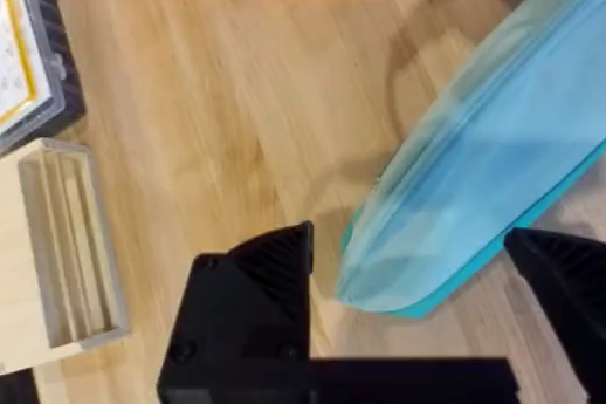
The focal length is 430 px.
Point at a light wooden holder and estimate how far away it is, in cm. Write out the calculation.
Pixel: (48, 283)
Edge pixels: (17, 150), (61, 357)
Size in pixels = √((61 − 17)² + (357 − 150)²) = 212 px
Real size ≈ 18.5 cm
Distance = focal length × real size ÷ size in pixels = 430 × 18.5 ÷ 212 = 37.5 cm
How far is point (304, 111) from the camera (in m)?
0.337
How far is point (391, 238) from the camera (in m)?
0.215
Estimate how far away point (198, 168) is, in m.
0.370
